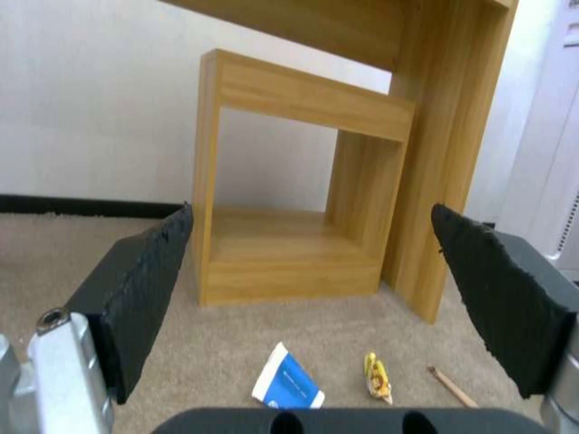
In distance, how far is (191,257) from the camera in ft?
3.209

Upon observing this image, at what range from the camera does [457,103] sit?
0.849m

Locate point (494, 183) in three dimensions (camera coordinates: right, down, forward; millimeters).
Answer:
(1370, -160, 1932)

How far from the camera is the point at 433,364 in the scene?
2.484 ft

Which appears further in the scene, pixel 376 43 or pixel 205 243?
pixel 376 43

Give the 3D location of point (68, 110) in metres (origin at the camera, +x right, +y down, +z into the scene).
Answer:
(-0.747, -0.269, 0.987)

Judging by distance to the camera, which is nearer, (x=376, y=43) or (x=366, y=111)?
(x=366, y=111)

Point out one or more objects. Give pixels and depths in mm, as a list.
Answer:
- small wooden shelf (289, 181): 1345 mm

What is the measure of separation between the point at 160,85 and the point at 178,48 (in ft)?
0.398

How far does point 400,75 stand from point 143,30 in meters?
0.911

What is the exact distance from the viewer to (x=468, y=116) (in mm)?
815

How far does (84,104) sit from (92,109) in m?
0.024

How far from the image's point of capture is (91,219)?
106.6 centimetres

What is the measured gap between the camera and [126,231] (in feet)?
3.429

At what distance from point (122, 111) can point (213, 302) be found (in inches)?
25.77

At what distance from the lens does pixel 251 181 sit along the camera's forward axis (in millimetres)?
1276

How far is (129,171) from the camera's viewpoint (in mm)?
1100

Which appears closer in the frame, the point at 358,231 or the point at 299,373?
the point at 299,373
